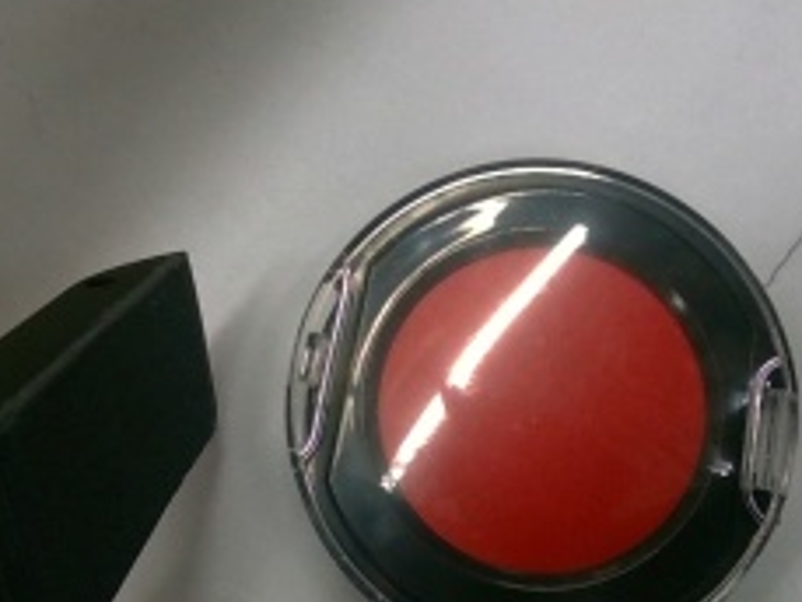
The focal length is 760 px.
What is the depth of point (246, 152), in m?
0.106
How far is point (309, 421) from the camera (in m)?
0.091
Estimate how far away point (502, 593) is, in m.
0.088
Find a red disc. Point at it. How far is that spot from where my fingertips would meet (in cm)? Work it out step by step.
Where the fingertips would meet: at (538, 321), depth ≈ 10.8 cm
Red disc: at (544, 386), depth ≈ 9.3 cm
Forward = object depth - fingertip depth = 9.3 - 10.8 = -1.5 cm
Right of the fingertips ≈ 0.0 cm
Down from the fingertips ≈ 0.9 cm
Straight-line distance = sqrt(forward^2 + right^2 + down^2) = sqrt((-1.5)^2 + 0.0^2 + 0.9^2) = 1.7 cm
